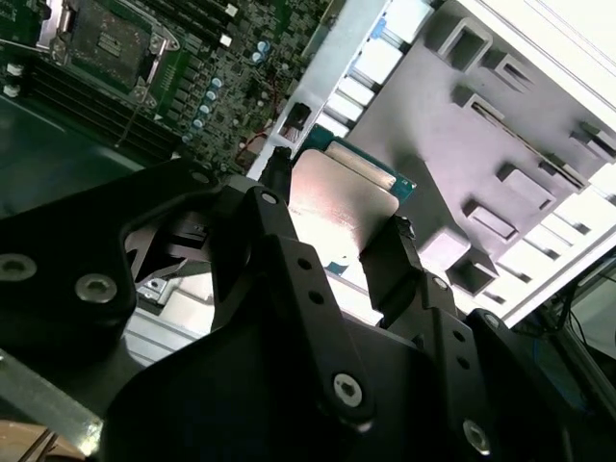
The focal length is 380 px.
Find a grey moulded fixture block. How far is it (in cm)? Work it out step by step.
Position in the image: (458, 38)
Opposite edges: (443, 60), (473, 20)
Apparent span = sqrt((473 - 443)**2 + (60 - 20)**2) = 50 px
Real span ~ 4.1 cm
Depth = focal length * real span / apparent span = 380 * 4.1 / 50 = 31.2 cm
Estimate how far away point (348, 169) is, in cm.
13.8
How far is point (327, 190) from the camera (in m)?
0.142
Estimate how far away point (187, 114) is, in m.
0.342
